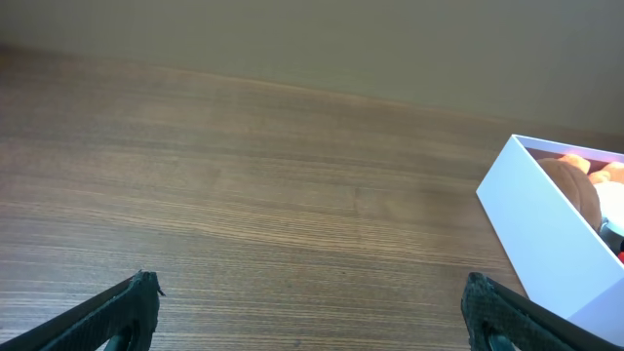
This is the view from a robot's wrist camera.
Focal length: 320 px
How far in the gripper's pointing direction does the brown plush @ (568, 176) lie beyond the fingertips, in mm? Tell me briefly.

213 millimetres.

From the wrist camera, does the brown plush @ (568, 176) show up left or right of the gripper? Answer in a sentence.

I'm going with right.

